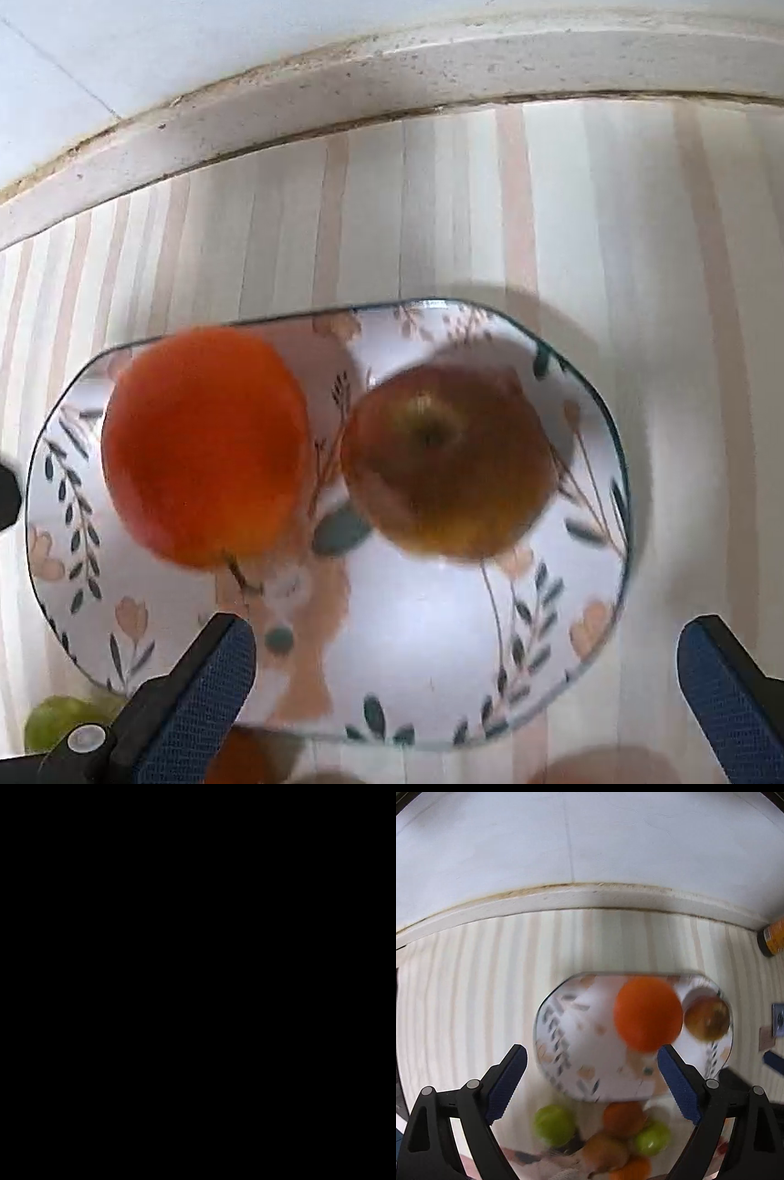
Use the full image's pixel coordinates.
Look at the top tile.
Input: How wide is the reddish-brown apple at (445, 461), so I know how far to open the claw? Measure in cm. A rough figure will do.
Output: About 6 centimeters.
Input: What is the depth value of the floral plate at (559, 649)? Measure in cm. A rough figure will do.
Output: 18 centimeters.
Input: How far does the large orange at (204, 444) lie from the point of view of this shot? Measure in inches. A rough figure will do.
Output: 6 inches or so.
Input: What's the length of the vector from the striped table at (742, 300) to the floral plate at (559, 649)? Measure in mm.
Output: Best guess: 151 millimeters.
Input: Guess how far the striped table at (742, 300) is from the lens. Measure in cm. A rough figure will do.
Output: Maybe 20 centimeters.
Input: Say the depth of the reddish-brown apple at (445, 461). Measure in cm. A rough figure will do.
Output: 15 centimeters from the camera.
